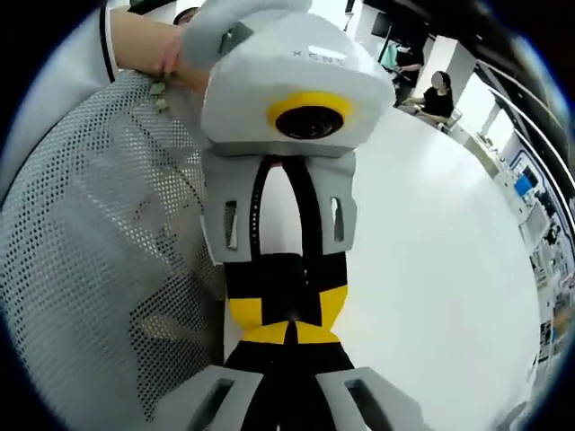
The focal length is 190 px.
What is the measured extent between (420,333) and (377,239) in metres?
0.120

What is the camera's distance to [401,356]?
13.0 cm

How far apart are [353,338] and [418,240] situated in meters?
0.156

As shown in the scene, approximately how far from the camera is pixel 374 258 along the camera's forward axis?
184 mm

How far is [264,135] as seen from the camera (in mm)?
66

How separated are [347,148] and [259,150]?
4.2cm

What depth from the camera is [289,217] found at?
195 millimetres

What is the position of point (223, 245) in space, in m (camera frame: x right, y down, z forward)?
(-0.035, 0.008, 0.096)

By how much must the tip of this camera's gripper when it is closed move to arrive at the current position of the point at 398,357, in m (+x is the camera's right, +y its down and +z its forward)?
(0.095, 0.068, 0.002)

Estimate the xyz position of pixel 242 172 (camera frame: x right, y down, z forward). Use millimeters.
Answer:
(-23, -29, 89)

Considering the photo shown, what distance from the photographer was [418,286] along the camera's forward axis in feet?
0.565

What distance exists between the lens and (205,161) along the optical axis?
0.274ft

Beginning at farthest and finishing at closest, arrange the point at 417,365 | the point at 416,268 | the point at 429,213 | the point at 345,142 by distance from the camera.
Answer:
the point at 429,213
the point at 416,268
the point at 417,365
the point at 345,142

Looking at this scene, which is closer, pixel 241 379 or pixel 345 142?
pixel 241 379

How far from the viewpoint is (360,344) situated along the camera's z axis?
0.137m

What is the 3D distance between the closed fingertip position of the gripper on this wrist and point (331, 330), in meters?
0.041

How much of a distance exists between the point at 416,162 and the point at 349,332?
1.210 feet

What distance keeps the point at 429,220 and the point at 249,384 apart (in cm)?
30.1

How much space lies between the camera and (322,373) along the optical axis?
0.184 feet

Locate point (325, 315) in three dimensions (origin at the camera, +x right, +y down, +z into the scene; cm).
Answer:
(2.7, 6.1, 12.5)

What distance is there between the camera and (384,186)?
0.251 m

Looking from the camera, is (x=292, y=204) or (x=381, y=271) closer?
(x=381, y=271)

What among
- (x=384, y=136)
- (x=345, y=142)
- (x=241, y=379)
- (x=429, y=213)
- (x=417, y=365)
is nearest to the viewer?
(x=241, y=379)

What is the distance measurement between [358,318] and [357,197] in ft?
0.482

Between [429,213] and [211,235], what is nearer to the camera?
[211,235]

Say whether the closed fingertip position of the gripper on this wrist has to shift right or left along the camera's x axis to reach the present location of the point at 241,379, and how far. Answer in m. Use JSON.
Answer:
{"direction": "left", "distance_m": 0.028}

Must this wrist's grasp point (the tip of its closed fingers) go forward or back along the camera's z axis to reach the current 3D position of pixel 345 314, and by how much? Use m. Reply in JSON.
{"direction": "forward", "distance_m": 0.023}
